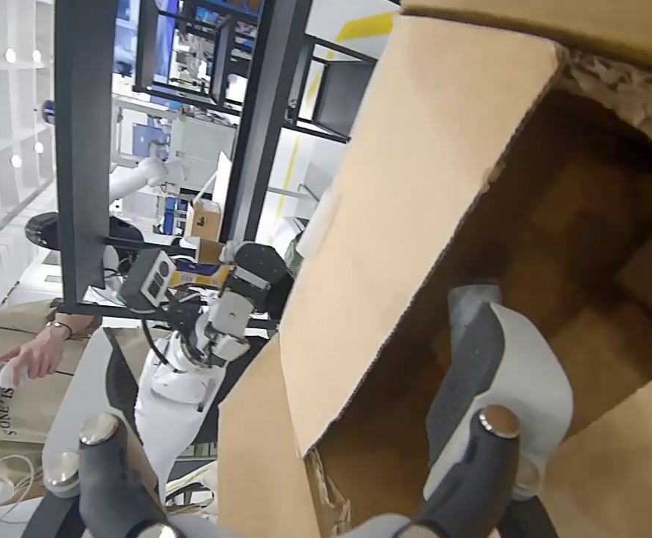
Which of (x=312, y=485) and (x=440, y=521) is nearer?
(x=440, y=521)

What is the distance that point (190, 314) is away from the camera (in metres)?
0.423

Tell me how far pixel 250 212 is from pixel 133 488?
0.660 metres

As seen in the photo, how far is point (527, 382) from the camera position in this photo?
0.253ft

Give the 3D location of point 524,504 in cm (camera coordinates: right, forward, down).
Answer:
(4.4, 7.6, 5.3)

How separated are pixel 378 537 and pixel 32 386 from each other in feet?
3.574

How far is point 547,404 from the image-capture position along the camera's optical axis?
0.249 ft

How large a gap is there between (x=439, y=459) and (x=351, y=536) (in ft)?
0.091

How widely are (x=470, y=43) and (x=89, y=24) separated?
0.648m

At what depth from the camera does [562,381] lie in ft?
0.258

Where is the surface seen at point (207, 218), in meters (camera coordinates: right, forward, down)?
(-0.592, 1.751, -0.219)

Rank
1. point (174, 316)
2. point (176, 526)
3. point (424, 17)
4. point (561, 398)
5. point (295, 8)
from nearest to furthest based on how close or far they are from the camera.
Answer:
point (176, 526) → point (561, 398) → point (424, 17) → point (174, 316) → point (295, 8)

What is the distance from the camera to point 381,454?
9.22 inches

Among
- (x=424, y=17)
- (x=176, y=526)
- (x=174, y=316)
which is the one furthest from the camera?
(x=174, y=316)

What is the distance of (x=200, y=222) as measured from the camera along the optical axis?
1.749m

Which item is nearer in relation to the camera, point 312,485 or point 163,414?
point 312,485

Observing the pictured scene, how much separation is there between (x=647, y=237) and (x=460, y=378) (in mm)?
200

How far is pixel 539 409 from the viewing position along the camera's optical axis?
0.248 ft

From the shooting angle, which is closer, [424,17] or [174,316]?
[424,17]

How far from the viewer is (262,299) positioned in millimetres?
420

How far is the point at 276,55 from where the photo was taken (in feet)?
2.241

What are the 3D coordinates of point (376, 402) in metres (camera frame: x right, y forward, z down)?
(0.036, 0.257, 0.101)

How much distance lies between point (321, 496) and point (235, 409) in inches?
5.24
